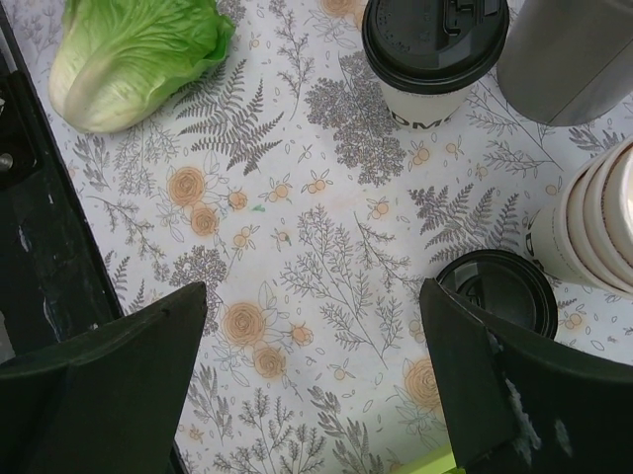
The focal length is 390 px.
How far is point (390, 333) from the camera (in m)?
0.33
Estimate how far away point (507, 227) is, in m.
0.32
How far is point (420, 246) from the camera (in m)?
0.34
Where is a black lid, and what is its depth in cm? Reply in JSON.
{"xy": [427, 46], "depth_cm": 23.3}
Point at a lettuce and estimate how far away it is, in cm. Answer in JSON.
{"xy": [129, 53], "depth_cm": 32.3}
